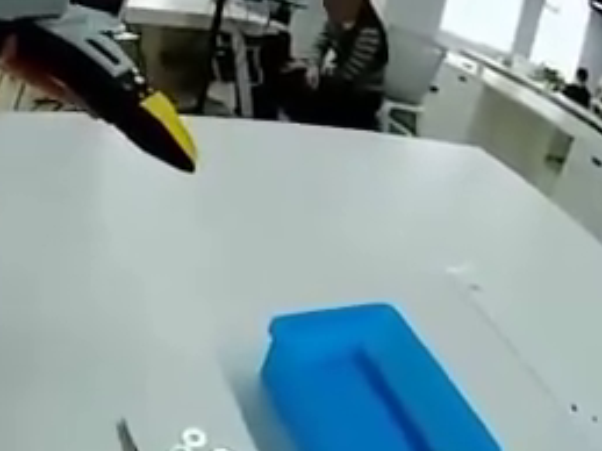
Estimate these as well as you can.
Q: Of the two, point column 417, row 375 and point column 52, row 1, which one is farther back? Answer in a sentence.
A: Of point column 417, row 375 and point column 52, row 1, the one with the larger depth is point column 417, row 375.
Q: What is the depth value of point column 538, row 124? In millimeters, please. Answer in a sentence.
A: From the viewpoint of this photo, point column 538, row 124 is 3044 mm away.
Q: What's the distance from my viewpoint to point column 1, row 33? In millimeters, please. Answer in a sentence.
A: Relative to the camera, point column 1, row 33 sits at a depth of 226 mm.
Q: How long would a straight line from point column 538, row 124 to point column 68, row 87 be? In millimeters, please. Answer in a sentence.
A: Measured in 3D, the distance from point column 538, row 124 to point column 68, row 87 is 3370 mm.
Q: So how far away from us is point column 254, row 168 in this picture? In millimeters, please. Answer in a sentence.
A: Point column 254, row 168 is at a depth of 692 mm.
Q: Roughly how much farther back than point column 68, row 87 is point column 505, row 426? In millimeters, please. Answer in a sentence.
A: Relative to point column 68, row 87, point column 505, row 426 is further back by 141 mm.
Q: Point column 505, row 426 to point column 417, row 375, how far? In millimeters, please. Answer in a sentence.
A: A string stretched from point column 505, row 426 to point column 417, row 375 would measure 120 mm.
